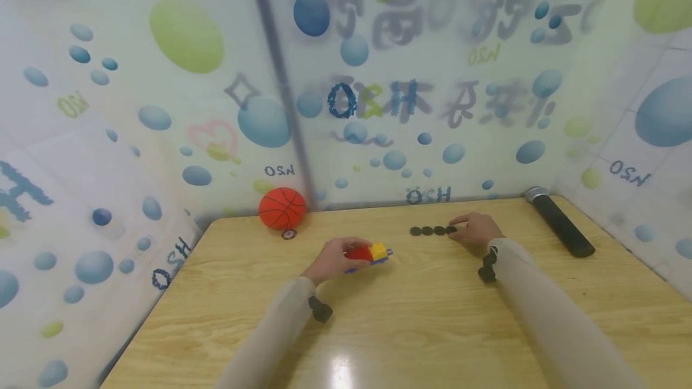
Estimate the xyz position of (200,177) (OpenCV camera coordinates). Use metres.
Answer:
(-0.393, -0.048, 0.668)

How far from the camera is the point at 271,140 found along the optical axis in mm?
611

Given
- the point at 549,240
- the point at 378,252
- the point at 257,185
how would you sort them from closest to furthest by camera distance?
the point at 378,252
the point at 549,240
the point at 257,185

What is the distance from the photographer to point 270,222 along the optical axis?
2.099 feet

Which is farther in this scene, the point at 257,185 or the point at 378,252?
the point at 257,185

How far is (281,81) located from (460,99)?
1.268ft

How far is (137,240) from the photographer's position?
510mm

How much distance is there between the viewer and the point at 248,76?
0.515m

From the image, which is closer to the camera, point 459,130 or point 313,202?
point 459,130

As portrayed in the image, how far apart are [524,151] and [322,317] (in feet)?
2.075

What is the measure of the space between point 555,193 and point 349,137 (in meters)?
0.583

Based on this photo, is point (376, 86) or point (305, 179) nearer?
point (376, 86)

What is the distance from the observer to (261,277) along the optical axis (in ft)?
1.874

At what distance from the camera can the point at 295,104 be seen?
1.808 ft

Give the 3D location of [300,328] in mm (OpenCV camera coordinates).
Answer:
(-82, 239, 412)

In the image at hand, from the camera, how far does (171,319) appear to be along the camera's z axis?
19.55 inches

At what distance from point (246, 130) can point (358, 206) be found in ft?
1.205

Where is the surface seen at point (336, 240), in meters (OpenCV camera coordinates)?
(-0.029, 0.102, 0.508)

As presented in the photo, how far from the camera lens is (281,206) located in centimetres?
62.5

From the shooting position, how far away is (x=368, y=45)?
51.2 cm

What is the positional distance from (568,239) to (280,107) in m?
0.697

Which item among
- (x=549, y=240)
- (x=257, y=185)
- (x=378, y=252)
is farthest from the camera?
(x=257, y=185)

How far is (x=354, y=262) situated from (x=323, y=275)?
68mm
